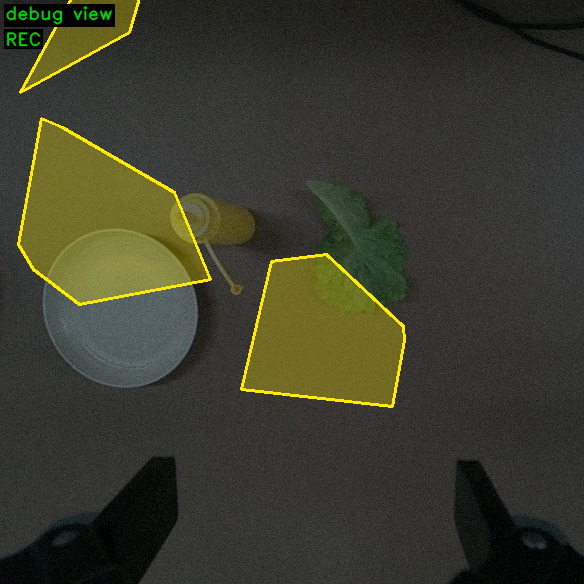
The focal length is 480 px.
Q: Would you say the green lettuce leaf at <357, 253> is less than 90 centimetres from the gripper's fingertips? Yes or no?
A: yes
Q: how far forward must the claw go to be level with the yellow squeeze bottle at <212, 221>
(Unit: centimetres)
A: 29.6
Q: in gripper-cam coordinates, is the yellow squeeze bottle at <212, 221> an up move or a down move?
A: up
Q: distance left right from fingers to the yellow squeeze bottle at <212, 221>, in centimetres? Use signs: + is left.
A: +11.7
